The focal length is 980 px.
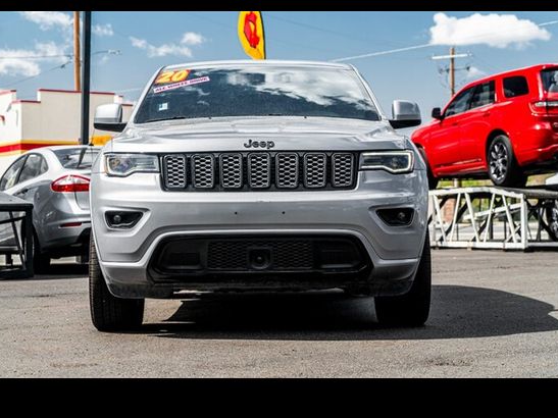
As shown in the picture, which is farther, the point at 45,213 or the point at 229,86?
the point at 45,213

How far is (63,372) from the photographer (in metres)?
4.94

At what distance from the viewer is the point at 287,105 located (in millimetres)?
6875

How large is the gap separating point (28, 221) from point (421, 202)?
564cm

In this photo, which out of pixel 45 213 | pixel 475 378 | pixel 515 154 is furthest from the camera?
pixel 515 154

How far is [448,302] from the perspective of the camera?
26.4ft

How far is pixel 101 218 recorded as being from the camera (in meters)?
5.84

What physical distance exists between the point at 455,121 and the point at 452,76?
5219 centimetres

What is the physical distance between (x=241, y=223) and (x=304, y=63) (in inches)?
86.2

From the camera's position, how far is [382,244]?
228 inches

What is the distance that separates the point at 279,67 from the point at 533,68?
271 inches

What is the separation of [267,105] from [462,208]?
11.2 m

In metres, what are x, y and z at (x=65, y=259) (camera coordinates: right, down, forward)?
(-3.53, 0.84, 16.16)

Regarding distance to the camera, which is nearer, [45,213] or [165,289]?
[165,289]

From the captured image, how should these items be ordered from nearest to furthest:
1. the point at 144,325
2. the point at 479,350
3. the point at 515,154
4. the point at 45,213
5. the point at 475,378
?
the point at 475,378 → the point at 479,350 → the point at 144,325 → the point at 45,213 → the point at 515,154

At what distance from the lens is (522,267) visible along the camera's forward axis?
11.8 meters

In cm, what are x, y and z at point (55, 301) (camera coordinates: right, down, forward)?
(-191, 79, 833)

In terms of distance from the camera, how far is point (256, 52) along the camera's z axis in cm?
2689

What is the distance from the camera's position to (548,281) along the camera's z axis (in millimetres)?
9836

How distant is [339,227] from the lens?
5681 mm

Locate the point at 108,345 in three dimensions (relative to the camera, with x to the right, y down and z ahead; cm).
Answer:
(-101, 81, 579)

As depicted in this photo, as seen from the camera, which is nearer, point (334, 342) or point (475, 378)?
point (475, 378)

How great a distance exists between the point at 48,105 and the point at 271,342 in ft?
135
